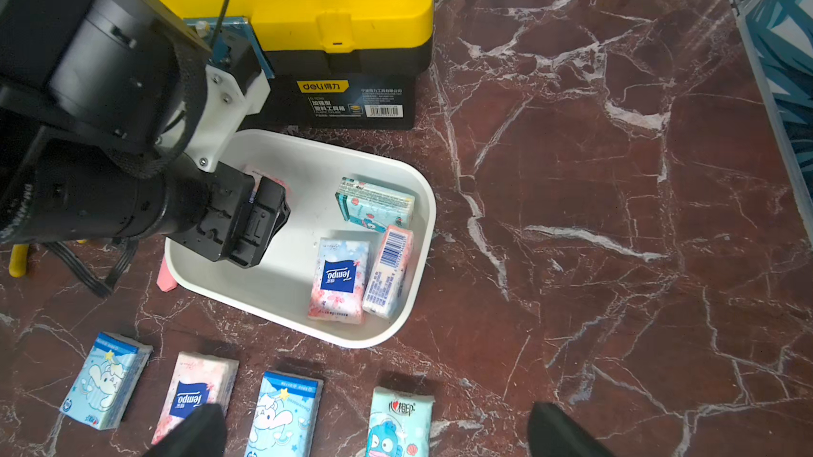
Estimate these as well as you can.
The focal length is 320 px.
Input: How much left-right adjustment before the fingers are lined up with the pink-and-blue Tempo pack at pixel <341, 279>? Round it.
Output: left by 3 cm
Input: Find: distance between gripper tips and the teal pack at pixel <373, 203>. Round it.
Output: 23 cm
Input: Still short of the pink-and-blue Tempo pack at pixel <341, 279> after the jaws advance 10 cm straight ahead?
Output: yes
